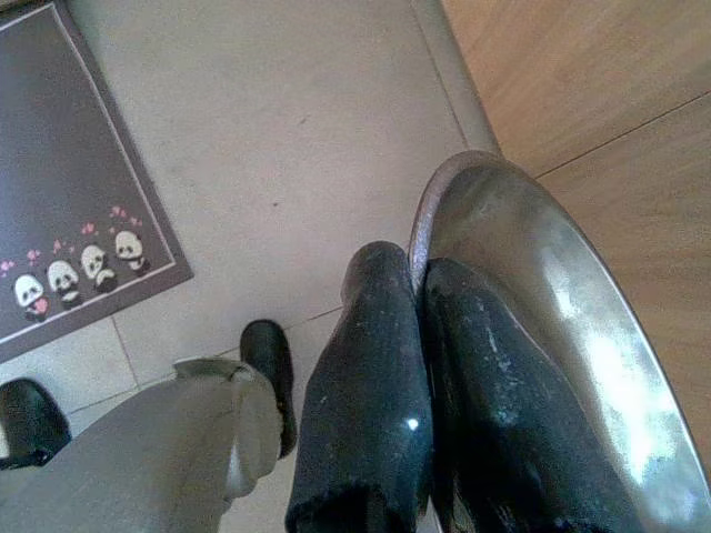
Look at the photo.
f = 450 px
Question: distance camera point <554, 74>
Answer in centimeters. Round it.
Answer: Approximately 49 cm.

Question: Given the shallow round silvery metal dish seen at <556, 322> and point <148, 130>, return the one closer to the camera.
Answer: The shallow round silvery metal dish seen at <556, 322>.

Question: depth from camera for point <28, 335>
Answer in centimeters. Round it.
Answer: Approximately 62 cm.

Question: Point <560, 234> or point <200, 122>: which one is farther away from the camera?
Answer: Point <200, 122>.

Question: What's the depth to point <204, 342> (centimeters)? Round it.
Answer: Approximately 64 cm.

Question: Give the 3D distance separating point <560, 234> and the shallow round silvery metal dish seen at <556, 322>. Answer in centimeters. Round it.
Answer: Approximately 4 cm.

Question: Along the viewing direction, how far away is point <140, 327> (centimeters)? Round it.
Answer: Approximately 63 cm.

